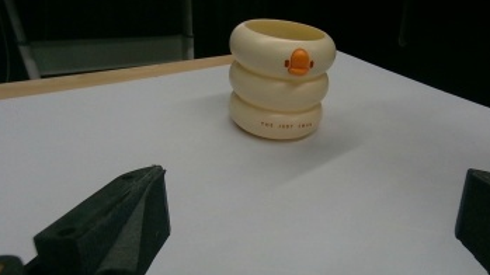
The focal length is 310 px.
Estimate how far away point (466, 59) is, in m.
0.673
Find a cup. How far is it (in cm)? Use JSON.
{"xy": [284, 51], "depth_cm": 25.5}
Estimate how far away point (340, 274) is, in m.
0.192
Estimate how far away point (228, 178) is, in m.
0.254
